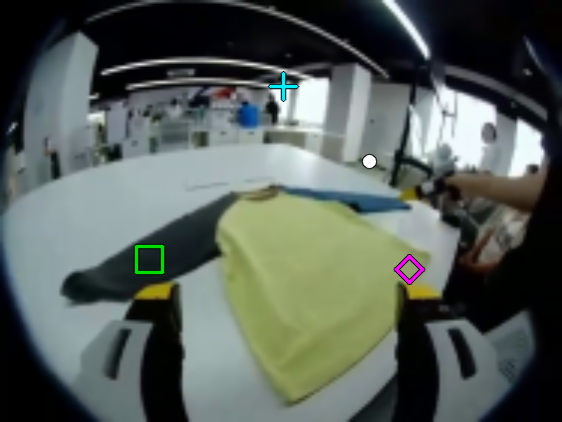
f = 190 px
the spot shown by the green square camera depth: 223 millimetres.
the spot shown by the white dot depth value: 4559 millimetres.
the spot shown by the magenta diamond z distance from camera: 270 millimetres.
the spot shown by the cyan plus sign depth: 5547 millimetres.
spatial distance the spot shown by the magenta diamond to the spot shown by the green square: 436 millimetres.
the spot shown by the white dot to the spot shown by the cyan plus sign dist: 3926 millimetres.
